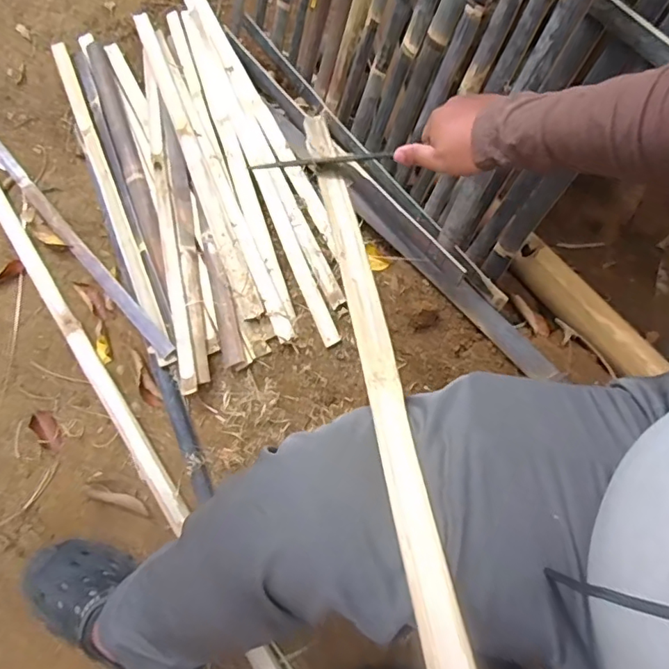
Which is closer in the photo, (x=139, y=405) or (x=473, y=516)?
(x=473, y=516)

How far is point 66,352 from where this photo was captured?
957 millimetres

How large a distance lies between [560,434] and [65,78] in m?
1.298

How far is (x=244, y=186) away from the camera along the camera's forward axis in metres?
1.045

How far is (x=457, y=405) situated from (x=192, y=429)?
1.921 feet

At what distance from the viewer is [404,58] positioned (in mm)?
879

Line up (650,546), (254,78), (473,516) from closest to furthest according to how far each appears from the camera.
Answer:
1. (650,546)
2. (473,516)
3. (254,78)

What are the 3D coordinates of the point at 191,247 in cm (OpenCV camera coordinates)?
(-27.8, -16.9, 102.2)

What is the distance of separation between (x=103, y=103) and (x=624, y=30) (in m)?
1.042

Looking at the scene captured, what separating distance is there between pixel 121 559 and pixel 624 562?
28.45 inches

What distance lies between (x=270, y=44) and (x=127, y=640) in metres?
1.125

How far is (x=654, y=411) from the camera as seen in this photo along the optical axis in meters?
0.454

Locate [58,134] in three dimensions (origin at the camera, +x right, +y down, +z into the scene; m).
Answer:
(-0.612, -0.444, 1.156)

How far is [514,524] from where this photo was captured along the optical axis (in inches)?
15.94

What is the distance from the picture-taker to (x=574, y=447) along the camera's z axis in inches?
16.66

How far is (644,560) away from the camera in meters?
0.324

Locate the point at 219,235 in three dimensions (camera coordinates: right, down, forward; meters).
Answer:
(-0.224, -0.193, 1.020)

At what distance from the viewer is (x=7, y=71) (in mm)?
1211

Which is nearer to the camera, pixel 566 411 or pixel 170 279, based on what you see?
pixel 566 411

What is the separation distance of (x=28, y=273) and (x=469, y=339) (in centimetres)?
82.8

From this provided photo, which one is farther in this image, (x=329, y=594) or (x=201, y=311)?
(x=201, y=311)

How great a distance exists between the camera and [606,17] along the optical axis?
0.597 metres

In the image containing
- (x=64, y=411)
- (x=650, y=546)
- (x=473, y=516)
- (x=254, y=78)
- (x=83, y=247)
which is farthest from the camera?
(x=254, y=78)
